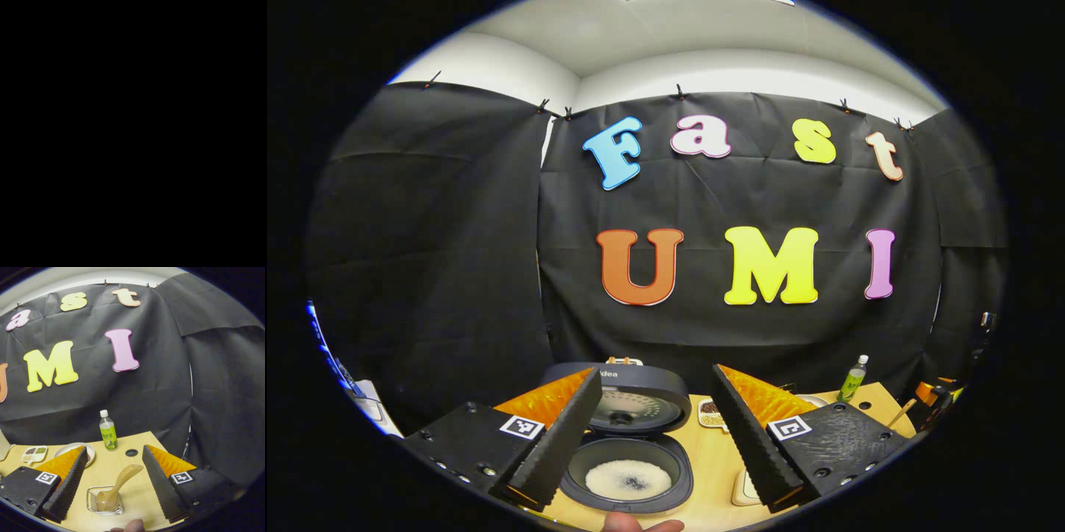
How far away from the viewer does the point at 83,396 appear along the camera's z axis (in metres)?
0.646

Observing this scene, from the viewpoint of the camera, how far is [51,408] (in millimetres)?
595

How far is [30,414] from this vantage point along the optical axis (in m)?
0.544

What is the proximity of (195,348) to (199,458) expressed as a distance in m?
0.917

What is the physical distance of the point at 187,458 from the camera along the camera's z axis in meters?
0.845

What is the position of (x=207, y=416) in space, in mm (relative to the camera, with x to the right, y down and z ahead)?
(512, 120, 665)

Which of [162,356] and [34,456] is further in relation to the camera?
[162,356]

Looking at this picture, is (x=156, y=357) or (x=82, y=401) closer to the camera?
(x=82, y=401)

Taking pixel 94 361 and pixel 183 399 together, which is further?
pixel 183 399

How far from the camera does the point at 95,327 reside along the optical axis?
602 millimetres

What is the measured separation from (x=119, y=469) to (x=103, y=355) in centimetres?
66.9

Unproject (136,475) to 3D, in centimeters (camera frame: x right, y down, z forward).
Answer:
(2.8, 29.2, 32.4)

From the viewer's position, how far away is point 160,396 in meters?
0.761

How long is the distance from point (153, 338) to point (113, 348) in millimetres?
292

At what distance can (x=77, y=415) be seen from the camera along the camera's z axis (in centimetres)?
65.0

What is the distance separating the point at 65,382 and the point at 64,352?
0.220 metres

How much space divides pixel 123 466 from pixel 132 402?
0.441 meters

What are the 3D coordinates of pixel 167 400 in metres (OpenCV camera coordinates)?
(0.237, 0.009, 0.774)

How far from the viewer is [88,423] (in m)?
0.683

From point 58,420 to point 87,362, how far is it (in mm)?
447

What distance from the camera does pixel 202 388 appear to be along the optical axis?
2.263 feet
